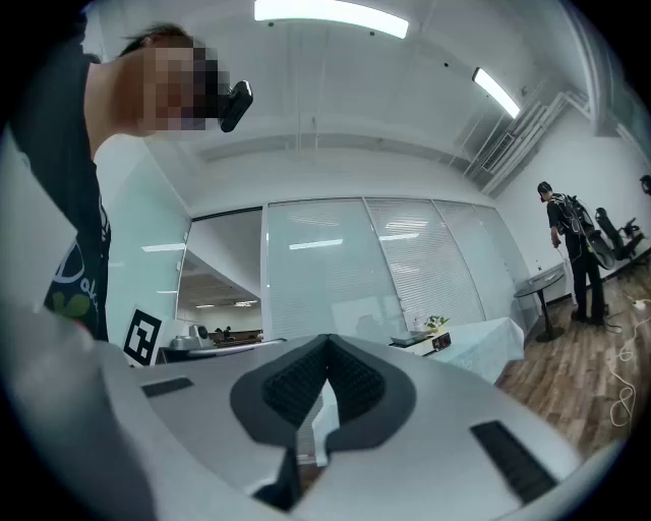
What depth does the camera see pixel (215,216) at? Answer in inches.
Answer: 58.7 in
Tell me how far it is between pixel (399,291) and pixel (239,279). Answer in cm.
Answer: 279.0 cm
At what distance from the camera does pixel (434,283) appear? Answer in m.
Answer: 1.364 m
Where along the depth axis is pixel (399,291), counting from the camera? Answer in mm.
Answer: 1300 mm
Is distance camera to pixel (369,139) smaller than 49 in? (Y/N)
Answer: N
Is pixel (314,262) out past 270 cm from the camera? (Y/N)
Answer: N
